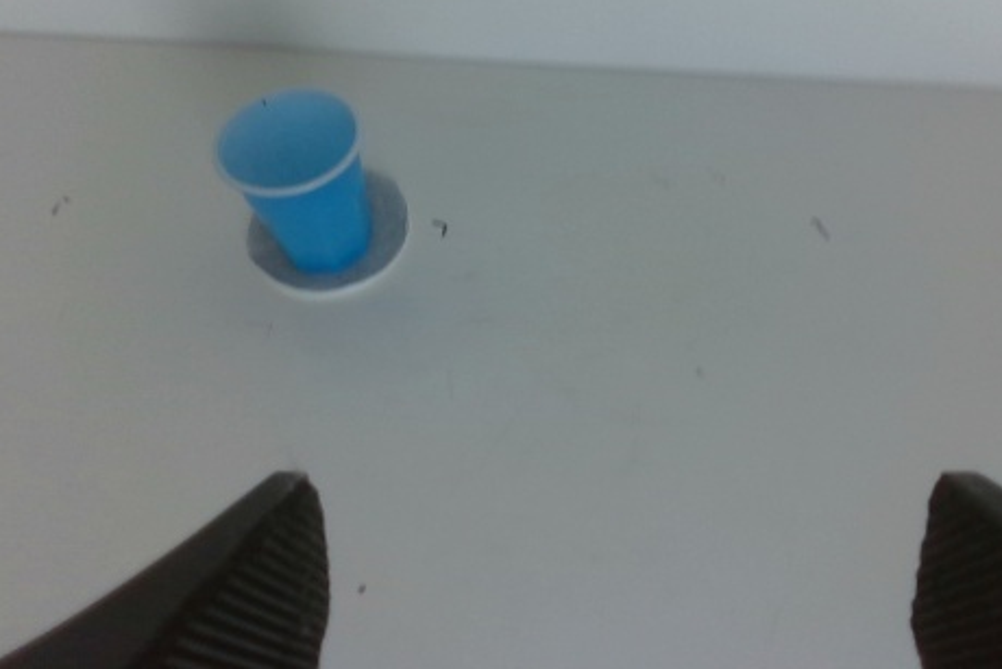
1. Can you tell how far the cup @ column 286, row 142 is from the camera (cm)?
47.5 cm.
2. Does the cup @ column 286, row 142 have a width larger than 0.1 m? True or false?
False.
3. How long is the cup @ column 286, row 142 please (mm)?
94 mm.
